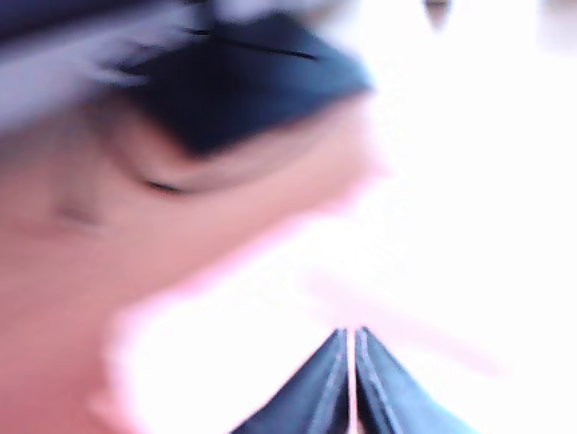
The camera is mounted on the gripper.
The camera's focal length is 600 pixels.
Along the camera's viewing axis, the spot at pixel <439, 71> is 21 in out.
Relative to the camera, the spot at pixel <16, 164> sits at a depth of 19 in.
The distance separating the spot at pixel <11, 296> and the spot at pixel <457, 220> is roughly 11 in.
